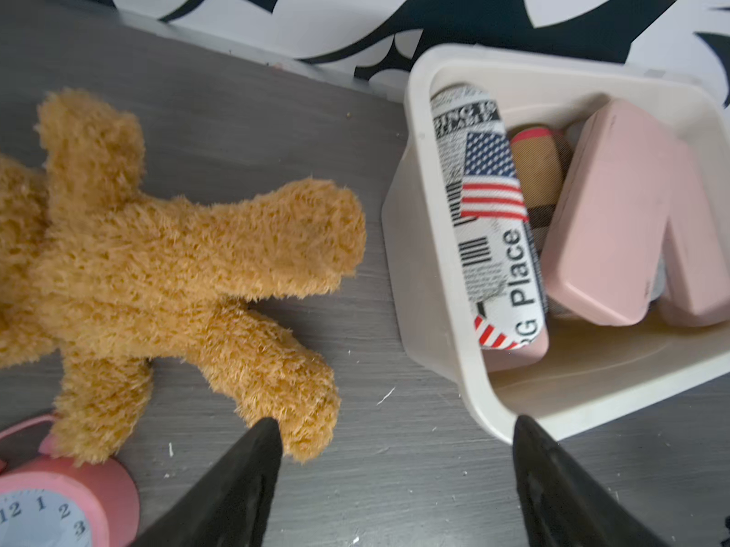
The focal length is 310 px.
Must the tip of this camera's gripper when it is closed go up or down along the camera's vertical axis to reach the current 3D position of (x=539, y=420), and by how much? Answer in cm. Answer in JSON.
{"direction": "down", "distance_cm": 2.6}

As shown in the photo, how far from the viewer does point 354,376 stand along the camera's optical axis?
30.5 centimetres

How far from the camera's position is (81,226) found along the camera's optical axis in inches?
7.85

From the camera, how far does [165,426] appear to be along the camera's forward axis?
272 millimetres

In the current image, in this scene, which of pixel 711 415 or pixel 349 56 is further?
pixel 711 415

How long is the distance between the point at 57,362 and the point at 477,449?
380 millimetres

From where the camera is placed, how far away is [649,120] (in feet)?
0.730

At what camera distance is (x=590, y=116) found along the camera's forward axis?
0.239 meters

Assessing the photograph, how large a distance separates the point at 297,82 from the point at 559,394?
38.5cm

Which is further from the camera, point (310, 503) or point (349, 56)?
point (349, 56)

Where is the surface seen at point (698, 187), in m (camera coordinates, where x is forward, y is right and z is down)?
(0.264, 0.319, -0.077)

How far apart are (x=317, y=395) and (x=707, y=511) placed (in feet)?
1.789

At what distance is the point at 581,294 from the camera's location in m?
0.185

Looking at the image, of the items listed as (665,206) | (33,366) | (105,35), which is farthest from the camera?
(105,35)

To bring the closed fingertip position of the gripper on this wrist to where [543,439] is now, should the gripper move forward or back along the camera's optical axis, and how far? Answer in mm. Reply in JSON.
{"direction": "back", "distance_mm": 18}

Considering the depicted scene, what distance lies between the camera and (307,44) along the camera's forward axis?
0.365 meters

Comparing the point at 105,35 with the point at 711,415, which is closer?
the point at 105,35

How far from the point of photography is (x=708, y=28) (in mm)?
306

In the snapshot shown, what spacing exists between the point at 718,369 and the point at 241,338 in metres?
0.333

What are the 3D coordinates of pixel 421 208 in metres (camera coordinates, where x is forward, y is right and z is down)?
(0.176, 0.034, -0.036)

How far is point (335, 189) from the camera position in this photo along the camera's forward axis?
18.8cm

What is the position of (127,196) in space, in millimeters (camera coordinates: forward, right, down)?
(211, -153, -47)

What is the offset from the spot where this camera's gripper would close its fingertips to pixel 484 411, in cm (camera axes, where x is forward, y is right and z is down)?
(5.3, 5.2, 1.7)

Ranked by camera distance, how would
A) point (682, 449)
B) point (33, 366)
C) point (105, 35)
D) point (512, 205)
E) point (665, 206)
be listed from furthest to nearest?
point (682, 449), point (105, 35), point (33, 366), point (665, 206), point (512, 205)

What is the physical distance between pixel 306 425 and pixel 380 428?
0.328ft

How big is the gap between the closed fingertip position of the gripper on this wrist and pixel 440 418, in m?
0.249

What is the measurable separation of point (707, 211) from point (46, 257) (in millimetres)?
519
